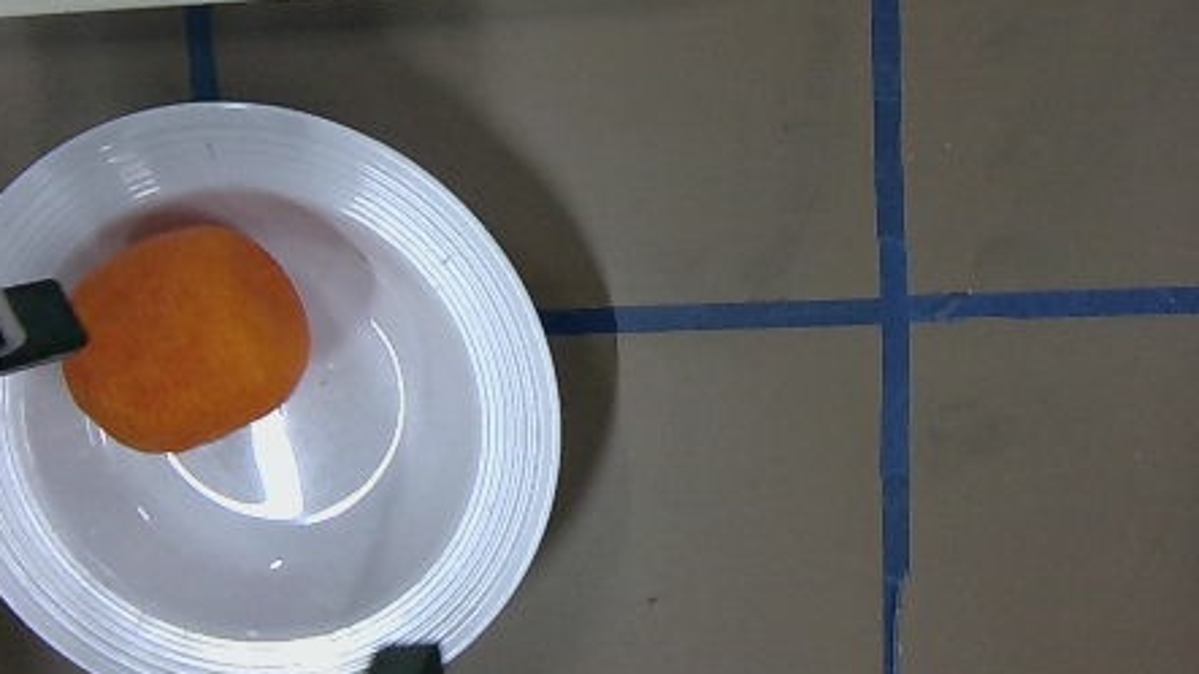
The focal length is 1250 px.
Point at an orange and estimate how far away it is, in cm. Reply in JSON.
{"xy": [196, 318], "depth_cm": 39.9}
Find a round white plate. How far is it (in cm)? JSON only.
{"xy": [225, 580], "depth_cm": 46.5}
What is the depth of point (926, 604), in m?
0.474
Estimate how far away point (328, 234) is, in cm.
44.0
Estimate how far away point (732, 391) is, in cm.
46.2
